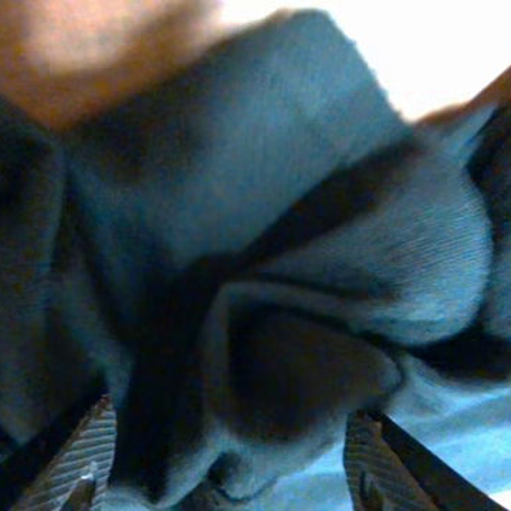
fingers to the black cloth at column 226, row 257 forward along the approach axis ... 3.5 centimetres
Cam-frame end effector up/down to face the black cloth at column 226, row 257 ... Up
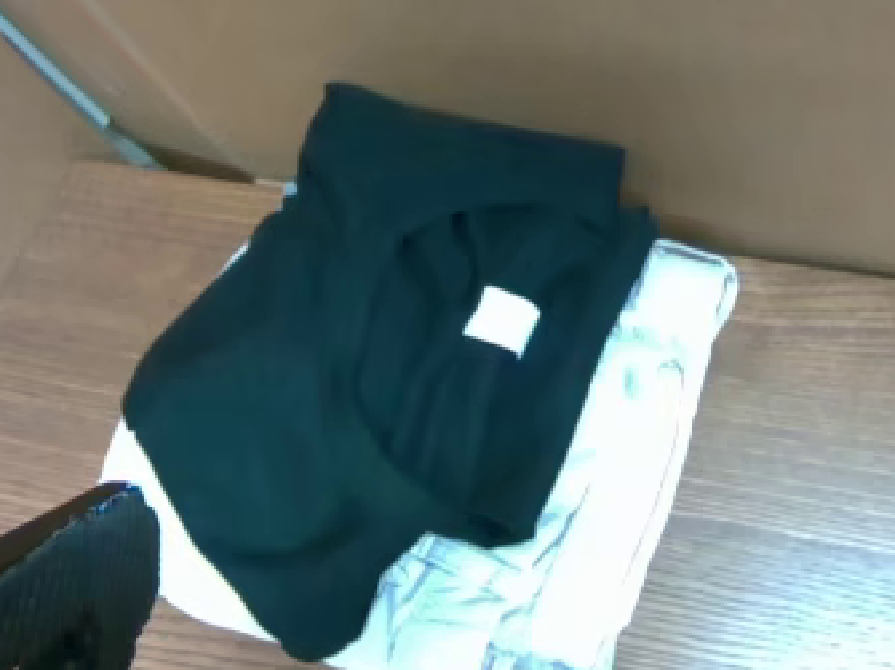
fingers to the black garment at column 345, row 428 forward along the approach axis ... 22.6 centimetres
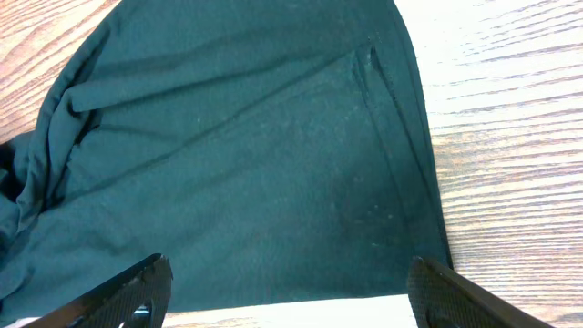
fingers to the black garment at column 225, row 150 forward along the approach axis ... 15.3 centimetres
